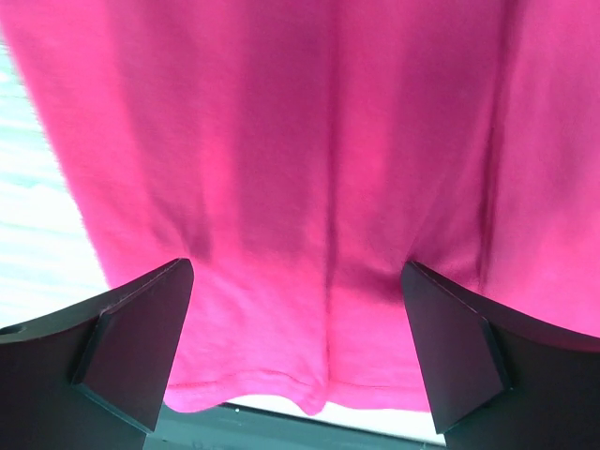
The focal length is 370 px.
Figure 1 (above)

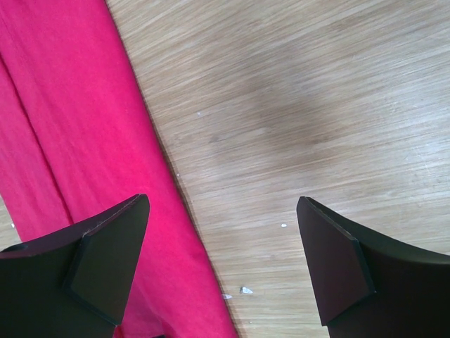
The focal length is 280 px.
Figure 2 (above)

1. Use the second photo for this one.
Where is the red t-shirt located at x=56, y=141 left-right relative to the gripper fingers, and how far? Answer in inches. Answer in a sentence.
The off-center distance of the red t-shirt located at x=56, y=141 from the gripper centerline is 6.9 inches left.
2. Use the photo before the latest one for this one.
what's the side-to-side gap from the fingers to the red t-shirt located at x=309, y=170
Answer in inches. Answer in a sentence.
With respect to the gripper tips, the lateral displacement of the red t-shirt located at x=309, y=170 is 0.2 inches right.
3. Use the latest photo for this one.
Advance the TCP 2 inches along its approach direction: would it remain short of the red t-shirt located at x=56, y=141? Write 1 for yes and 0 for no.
1
